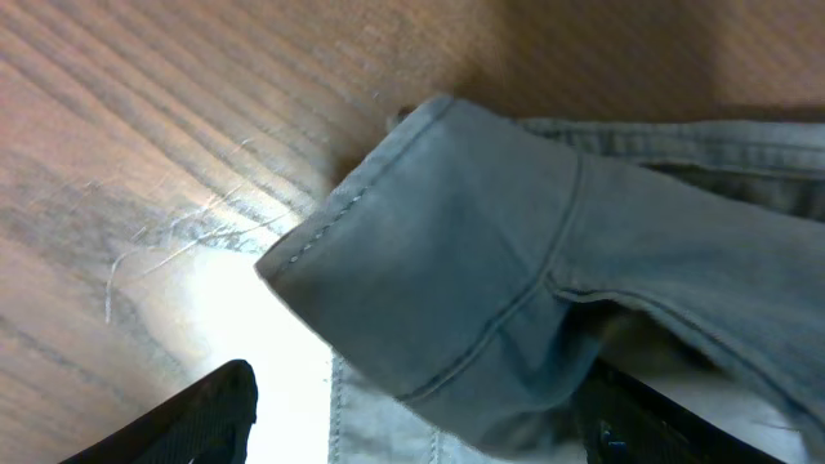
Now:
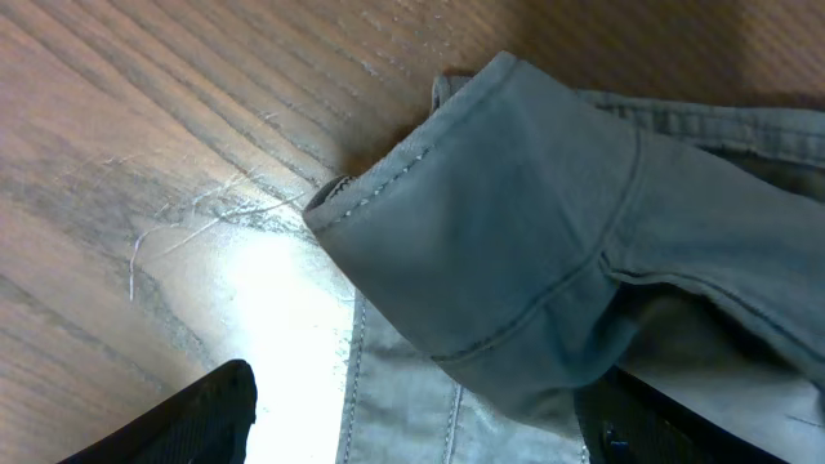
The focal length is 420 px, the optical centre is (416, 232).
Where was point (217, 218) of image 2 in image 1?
[194, 240]
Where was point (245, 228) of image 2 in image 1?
[222, 251]
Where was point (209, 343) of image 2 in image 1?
[186, 364]
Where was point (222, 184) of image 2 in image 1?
[199, 208]
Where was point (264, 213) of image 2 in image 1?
[241, 235]
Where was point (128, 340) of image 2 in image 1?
[104, 363]
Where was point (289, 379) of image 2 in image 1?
[267, 399]
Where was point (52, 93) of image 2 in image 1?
[29, 119]
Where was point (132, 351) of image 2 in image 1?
[108, 373]
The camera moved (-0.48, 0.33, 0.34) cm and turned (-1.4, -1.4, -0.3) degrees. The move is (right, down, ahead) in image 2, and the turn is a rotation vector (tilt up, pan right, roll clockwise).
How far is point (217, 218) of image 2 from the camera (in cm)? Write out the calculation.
Same point in image 1: (194, 240)
Lens distortion: small
Without the rotation = (194, 240) rotated by (1.4, 1.4, 0.3) degrees = (207, 229)
Parallax in y = 229 − 218 = 11 px
Pixels from centre = 229 − 232 = -3 px
Depth = (focal length × move down − pixels from centre × move ahead) ÷ parallax = (420 × 0.33 − (-3) × 0.34) ÷ 11 = (138.6 − (-1.02)) ÷ 11 = 139.62 ÷ 11 = 12.7 cm
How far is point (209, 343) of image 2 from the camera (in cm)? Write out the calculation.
Same point in image 1: (186, 364)
Lens distortion: small
Without the rotation = (186, 364) rotated by (1.4, 1.4, 0.3) degrees = (200, 350)
Parallax in x = 200 − 209 = -9 px, too small to triangulate
Estimated depth ≈ 14.1 cm
